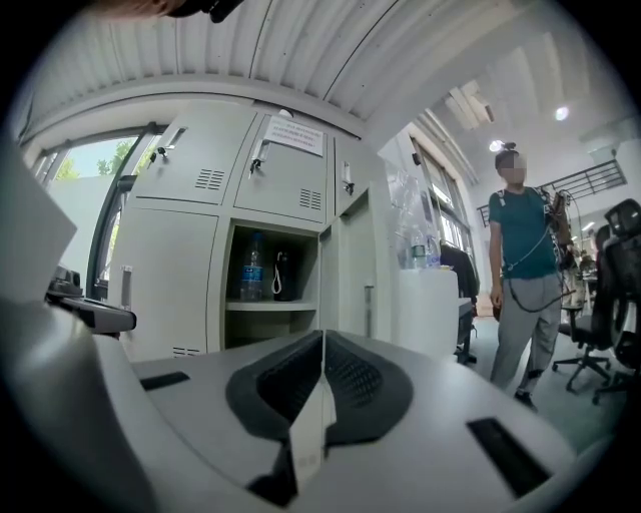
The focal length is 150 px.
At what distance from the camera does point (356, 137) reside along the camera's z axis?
1.348 m

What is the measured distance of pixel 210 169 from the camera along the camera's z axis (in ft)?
1.072

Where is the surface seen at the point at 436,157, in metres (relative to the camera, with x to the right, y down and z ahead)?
(3.343, -2.904, 3.364)

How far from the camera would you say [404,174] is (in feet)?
2.799

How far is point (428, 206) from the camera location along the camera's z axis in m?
1.722

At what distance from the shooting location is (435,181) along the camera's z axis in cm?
290.8

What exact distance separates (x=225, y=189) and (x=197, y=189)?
7.5 centimetres

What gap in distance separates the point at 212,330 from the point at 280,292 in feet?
0.813

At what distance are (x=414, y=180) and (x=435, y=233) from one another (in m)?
1.062

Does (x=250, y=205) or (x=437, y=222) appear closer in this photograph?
(x=250, y=205)

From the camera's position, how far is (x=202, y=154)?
319 millimetres

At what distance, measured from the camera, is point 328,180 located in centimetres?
48.7

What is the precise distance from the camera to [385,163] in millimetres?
682

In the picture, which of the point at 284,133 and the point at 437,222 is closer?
the point at 284,133

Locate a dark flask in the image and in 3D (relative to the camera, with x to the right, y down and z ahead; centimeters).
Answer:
[283, 276], at (-13.5, 6.9, 51.4)

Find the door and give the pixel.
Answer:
[352, 265]

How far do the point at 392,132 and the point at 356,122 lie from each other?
0.383 meters

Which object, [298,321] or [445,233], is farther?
[445,233]

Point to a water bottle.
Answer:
(252,271)

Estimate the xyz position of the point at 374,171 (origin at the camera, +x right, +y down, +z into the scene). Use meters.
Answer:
(0.231, -0.380, 0.610)
